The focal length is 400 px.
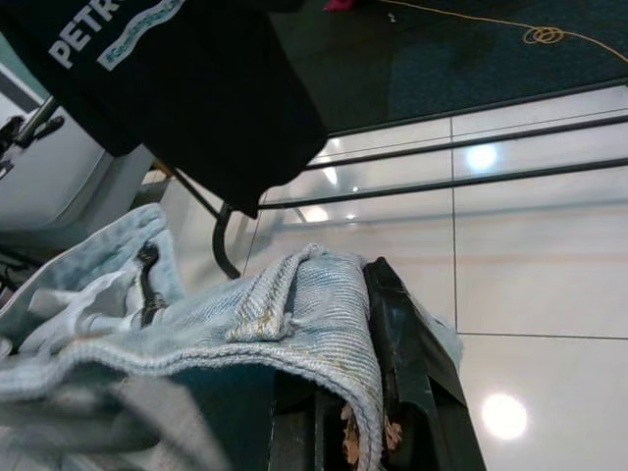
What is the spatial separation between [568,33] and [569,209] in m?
0.527

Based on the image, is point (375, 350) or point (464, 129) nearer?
point (375, 350)

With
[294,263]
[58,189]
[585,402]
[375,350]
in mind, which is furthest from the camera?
[58,189]

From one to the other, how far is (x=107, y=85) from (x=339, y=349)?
2.223 ft

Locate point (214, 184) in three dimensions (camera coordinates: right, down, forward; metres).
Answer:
(-0.208, -0.093, 0.818)

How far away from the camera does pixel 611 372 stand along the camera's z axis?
0.637 metres

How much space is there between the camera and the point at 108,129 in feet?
2.127

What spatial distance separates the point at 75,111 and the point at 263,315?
67.7 cm

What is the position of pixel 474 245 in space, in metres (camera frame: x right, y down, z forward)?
(0.337, 0.033, 0.834)

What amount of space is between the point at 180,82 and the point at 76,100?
0.158 metres

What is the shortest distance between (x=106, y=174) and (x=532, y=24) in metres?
1.244

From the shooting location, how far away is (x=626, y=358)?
25.07 inches

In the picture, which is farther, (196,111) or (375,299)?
(196,111)

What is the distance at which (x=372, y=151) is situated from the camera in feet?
3.590

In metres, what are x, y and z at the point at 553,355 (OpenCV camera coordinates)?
(0.413, 0.217, 0.681)

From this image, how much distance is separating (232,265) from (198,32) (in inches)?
22.29

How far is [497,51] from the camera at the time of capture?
109.1 cm

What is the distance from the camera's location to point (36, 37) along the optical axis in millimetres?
529

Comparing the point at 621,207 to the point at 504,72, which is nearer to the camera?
the point at 621,207

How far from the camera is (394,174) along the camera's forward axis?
1.025m

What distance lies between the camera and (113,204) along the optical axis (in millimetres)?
1109

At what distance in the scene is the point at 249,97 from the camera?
0.723 metres

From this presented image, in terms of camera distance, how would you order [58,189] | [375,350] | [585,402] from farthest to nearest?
[58,189], [585,402], [375,350]
